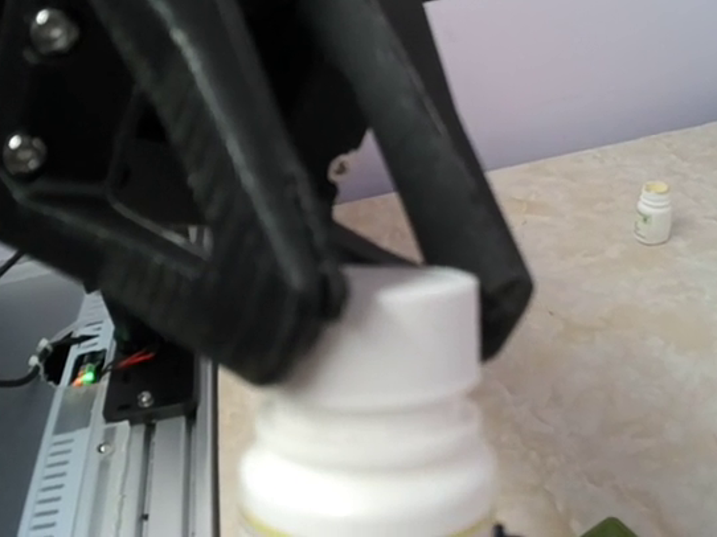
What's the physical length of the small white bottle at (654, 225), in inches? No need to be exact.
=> 2
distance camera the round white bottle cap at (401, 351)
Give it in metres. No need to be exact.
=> 0.07
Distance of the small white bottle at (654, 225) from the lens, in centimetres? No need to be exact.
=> 54
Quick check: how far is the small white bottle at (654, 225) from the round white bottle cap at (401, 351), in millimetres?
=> 531
